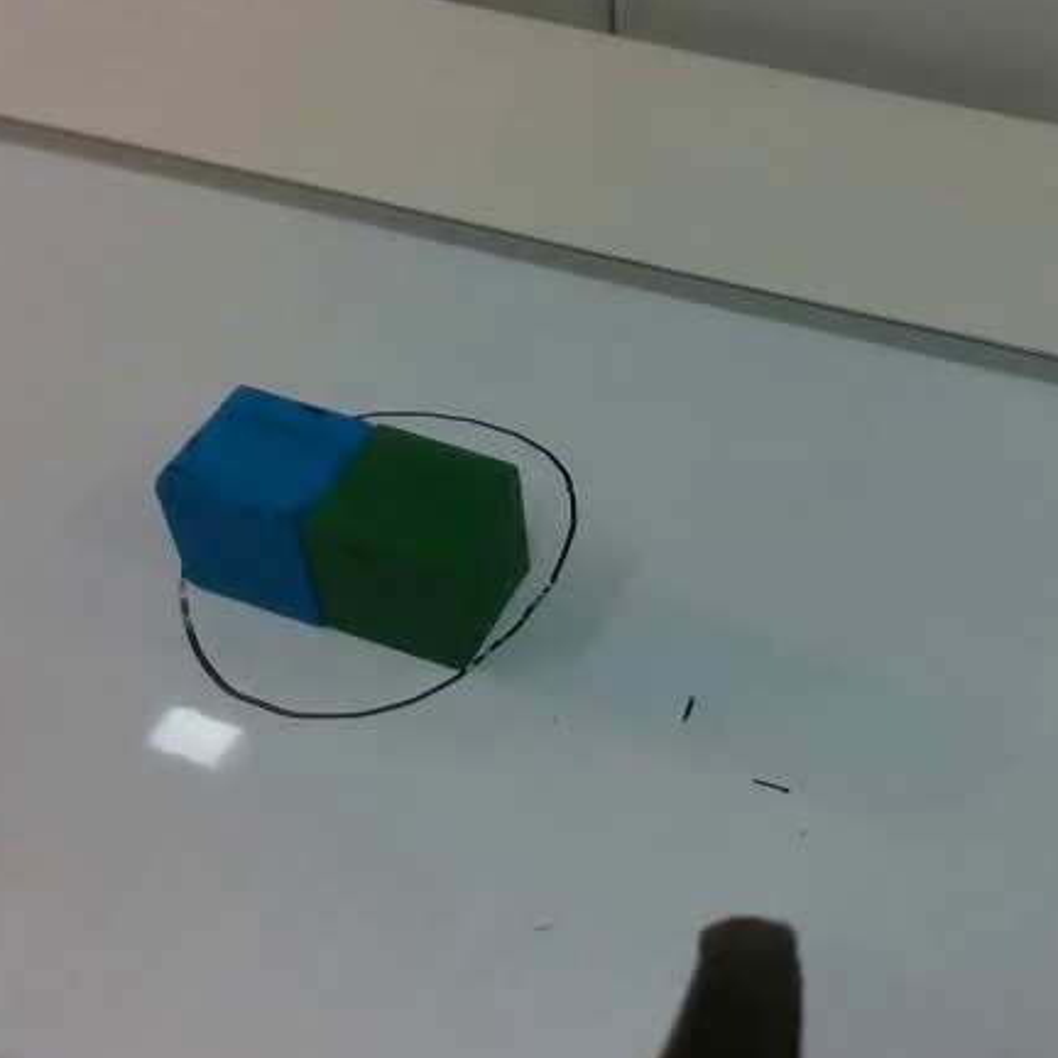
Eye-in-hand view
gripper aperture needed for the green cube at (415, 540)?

6.9 cm.

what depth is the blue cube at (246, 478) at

44.7 cm.

